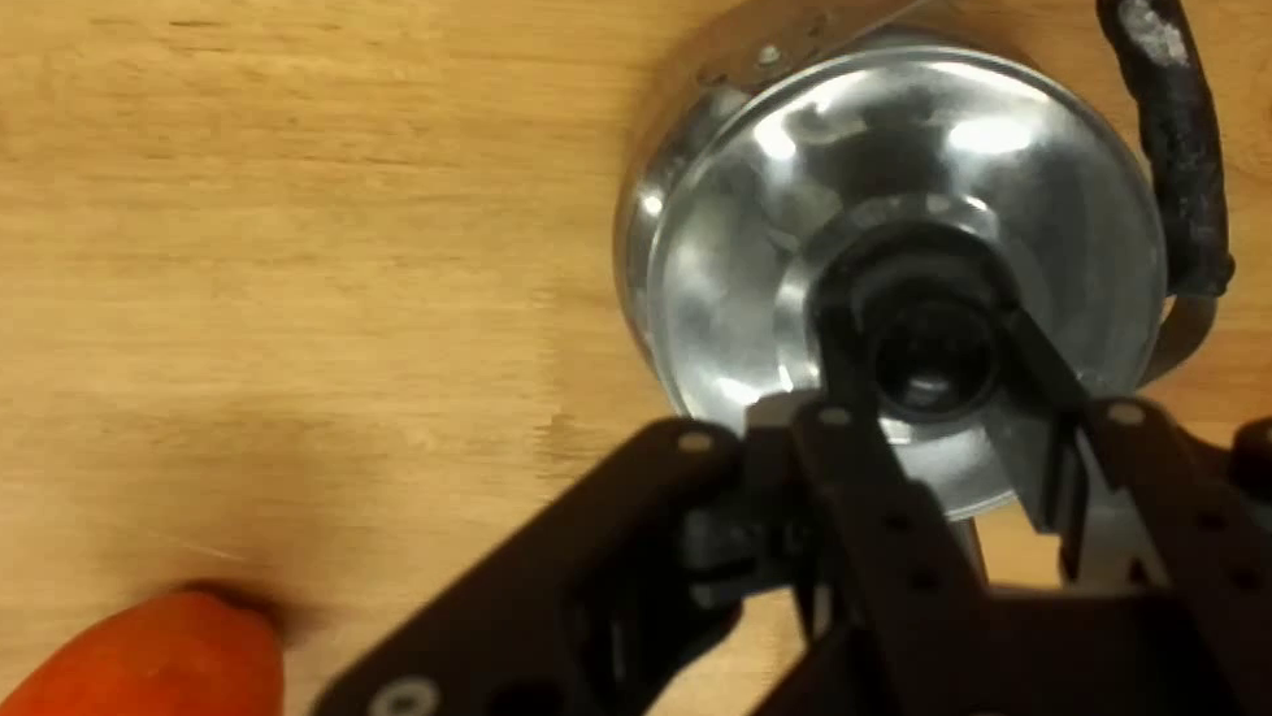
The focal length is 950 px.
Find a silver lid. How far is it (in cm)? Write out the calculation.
Position in the image: (920, 131)
Edges: (620, 253), (1153, 202)
Apparent span = sqrt((1153 - 620)**2 + (253 - 202)**2) = 535 px
True span ~ 9.9 cm
Distance from the camera = focal length * true span / apparent span = 950 * 9.9 / 535 = 17.6 cm
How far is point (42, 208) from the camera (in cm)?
25.5
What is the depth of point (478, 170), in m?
0.261
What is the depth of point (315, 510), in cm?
30.8
